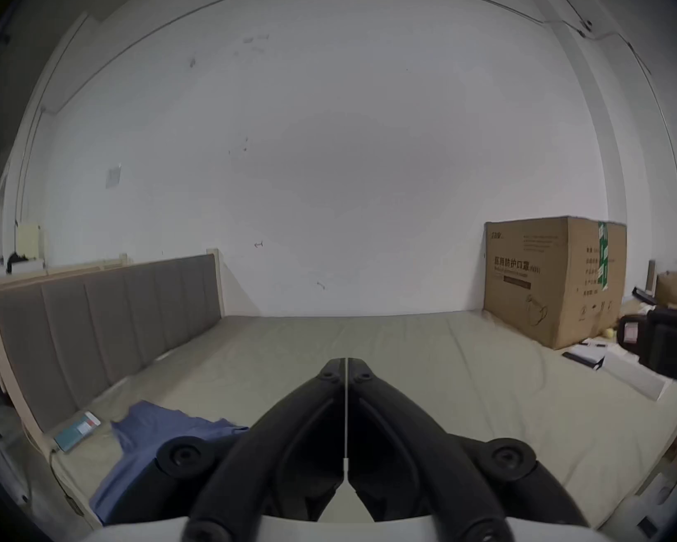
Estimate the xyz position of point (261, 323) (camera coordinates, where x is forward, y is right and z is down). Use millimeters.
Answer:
(1115, -385, 264)

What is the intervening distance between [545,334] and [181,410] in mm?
1204

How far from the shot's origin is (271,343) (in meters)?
0.885

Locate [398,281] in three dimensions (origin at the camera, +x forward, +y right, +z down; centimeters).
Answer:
(119.2, 31.0, 5.8)

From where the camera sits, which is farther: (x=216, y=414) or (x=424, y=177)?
(x=424, y=177)

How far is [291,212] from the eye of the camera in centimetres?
117.6

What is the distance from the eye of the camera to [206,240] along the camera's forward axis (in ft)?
3.998

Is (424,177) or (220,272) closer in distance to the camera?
(424,177)

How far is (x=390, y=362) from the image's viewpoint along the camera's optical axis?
2.340 ft

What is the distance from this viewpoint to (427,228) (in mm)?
1148

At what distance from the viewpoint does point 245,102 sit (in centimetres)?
109.7

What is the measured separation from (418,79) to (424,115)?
260mm

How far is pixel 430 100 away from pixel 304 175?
0.854 m

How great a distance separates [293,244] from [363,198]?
1.416ft

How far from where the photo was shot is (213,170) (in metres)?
1.163

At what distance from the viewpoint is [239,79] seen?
1.075 metres

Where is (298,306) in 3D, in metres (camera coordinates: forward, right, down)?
(1.236, -0.216, 0.192)

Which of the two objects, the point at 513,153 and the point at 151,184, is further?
the point at 151,184

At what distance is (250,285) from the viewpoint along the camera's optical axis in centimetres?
123.8

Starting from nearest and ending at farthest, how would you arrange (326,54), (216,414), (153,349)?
(216,414) → (153,349) → (326,54)

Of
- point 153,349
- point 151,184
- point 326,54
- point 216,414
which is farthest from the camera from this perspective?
point 151,184

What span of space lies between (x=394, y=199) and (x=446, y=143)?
1.504 feet

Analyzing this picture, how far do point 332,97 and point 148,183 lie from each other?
4.351ft
